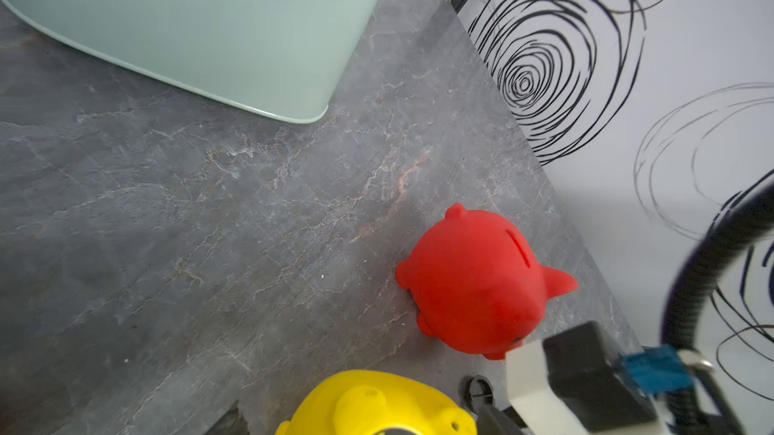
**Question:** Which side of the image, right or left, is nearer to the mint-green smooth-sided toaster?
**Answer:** left

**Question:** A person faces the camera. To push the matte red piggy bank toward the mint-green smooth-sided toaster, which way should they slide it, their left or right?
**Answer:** right

